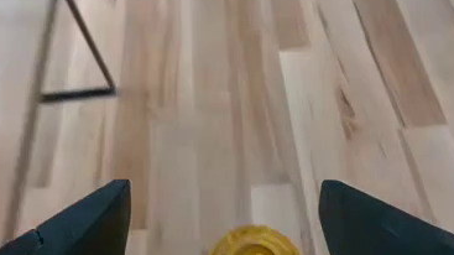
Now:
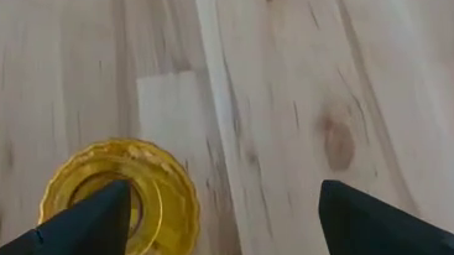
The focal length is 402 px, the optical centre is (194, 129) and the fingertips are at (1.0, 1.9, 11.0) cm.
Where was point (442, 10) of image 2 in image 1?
out of view
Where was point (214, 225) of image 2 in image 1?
out of view
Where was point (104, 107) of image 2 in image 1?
[227, 205]
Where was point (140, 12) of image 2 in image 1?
[253, 140]
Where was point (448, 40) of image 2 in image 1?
out of view
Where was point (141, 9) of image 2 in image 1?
[254, 137]
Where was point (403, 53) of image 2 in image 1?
out of view
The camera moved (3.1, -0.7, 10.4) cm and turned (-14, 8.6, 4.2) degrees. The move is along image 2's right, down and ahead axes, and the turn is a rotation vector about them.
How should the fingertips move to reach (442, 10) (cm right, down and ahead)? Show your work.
In image 1: out of view, so can't triangulate
Depth by eye ≈ 25.4 cm
Right of the camera ≈ 15.9 cm
Down from the camera ≈ -7.6 cm
Offset = (right, down, depth) − fingertips = (15.9, -7.6, 25.4) − (1.0, 1.9, 11.0) = (14.9, -9.5, 14.4) cm
Between the fingers? no
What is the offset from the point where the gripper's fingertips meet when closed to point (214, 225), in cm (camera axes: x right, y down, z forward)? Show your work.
In image 1: out of view, so can't triangulate
Depth by eye ≈ 21.8 cm
Right of the camera = (x − centre x) × depth ÷ focal length = (214 − 194) × 21.8 ÷ 402 = 1.1 cm
Down from the camera = (y − centre y) × depth ÷ focal length = (225 − 129) × 21.8 ÷ 402 = 5.2 cm
Offset = (right, down, depth) − fingertips = (1.1, 5.2, 21.8) − (1.0, 1.9, 11.0) = (0.1, 3.3, 10.8) cm
Between the fingers? no
